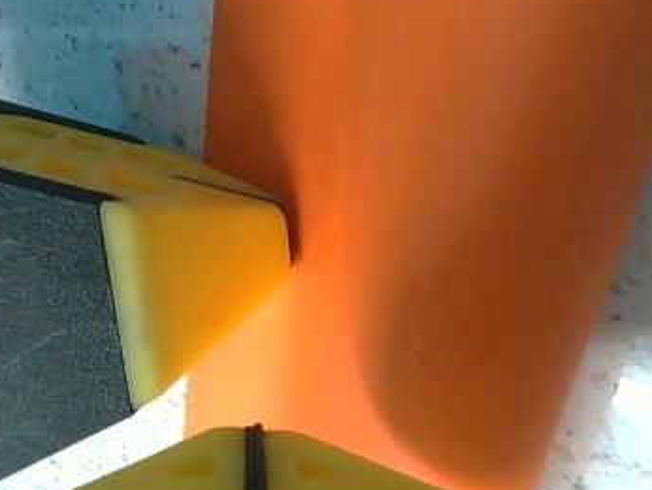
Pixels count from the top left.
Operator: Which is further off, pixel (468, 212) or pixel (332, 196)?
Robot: Of the two, pixel (468, 212) and pixel (332, 196), the farther is pixel (332, 196).
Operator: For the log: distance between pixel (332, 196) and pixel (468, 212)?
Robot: The vector from pixel (332, 196) to pixel (468, 212) has a length of 28 millimetres.
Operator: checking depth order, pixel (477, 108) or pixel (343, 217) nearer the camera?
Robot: Of pixel (477, 108) and pixel (343, 217), nearest the camera position is pixel (477, 108).
